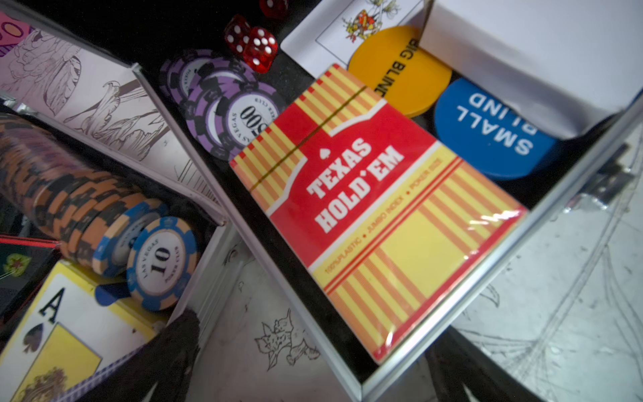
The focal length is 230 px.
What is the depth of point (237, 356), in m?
0.110
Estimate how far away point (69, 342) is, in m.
0.095
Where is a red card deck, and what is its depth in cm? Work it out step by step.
Location: (375, 215)
Opposite edges: (279, 116), (455, 289)
Size in pixels = √((455 - 279)² + (289 - 116)²) = 247 px
Physical size ≈ 8.3 cm
Distance from the camera = focal length × physical size / size in pixels = 230 × 8.3 / 247 = 7.7 cm
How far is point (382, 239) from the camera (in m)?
0.071
